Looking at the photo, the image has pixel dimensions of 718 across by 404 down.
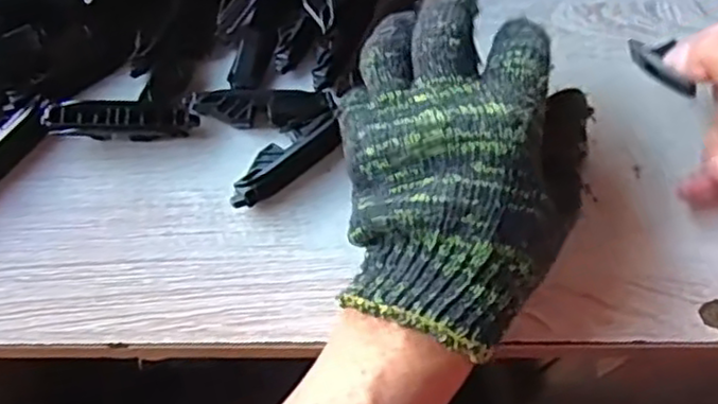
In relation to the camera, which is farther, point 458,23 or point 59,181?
point 59,181

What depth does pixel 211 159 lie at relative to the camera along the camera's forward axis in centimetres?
40.0

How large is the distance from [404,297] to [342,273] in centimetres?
5.8

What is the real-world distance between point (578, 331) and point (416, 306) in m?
0.098

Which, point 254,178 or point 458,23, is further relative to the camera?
point 254,178

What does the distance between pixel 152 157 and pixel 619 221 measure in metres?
0.252

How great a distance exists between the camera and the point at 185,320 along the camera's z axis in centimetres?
35.9

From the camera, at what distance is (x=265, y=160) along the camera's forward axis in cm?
38.6

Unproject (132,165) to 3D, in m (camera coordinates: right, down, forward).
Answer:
(-0.127, -0.020, 0.393)

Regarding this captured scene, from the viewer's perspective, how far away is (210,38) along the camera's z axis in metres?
0.425

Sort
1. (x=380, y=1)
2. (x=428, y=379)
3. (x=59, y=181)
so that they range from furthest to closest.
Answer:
1. (x=380, y=1)
2. (x=59, y=181)
3. (x=428, y=379)

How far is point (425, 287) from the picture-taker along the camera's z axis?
31.8 centimetres

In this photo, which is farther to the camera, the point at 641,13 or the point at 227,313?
the point at 641,13

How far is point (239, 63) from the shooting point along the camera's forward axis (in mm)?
413

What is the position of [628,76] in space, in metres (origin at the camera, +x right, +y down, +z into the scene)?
(0.150, -0.071, 0.432)

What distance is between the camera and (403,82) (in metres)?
0.338

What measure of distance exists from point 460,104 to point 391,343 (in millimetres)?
107

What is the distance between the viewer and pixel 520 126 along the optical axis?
31.5 centimetres

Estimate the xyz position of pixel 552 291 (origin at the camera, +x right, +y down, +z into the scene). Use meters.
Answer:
(0.095, 0.045, 0.375)

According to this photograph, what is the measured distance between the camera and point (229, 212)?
38.4 centimetres

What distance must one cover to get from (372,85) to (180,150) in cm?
12.4

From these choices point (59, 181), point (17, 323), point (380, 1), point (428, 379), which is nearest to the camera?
point (428, 379)

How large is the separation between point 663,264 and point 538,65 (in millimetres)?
129
